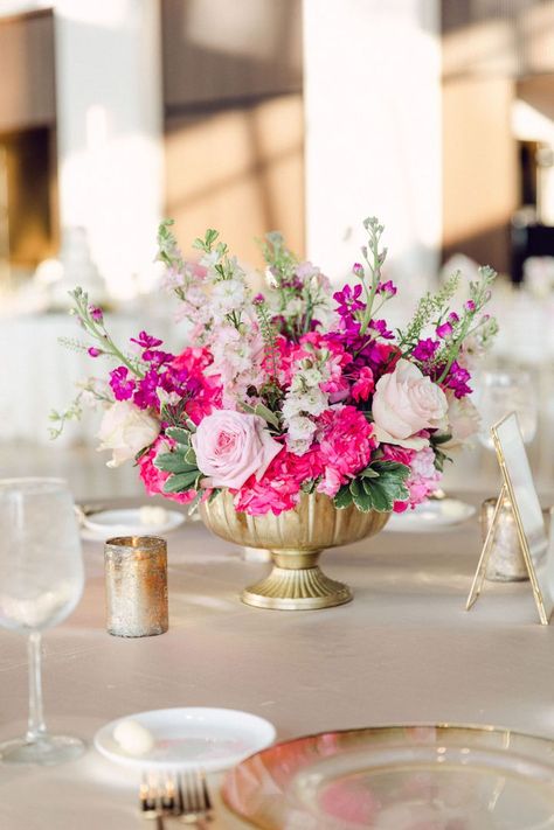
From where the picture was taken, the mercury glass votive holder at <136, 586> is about 200cm away.
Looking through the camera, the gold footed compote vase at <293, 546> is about 208cm away.
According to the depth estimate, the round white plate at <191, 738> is 169cm from the camera.
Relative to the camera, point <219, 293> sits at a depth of 200cm.
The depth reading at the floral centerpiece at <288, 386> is 202cm.
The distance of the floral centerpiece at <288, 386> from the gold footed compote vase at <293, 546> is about 18cm.
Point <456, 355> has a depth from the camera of 210cm.
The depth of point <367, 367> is 203cm.
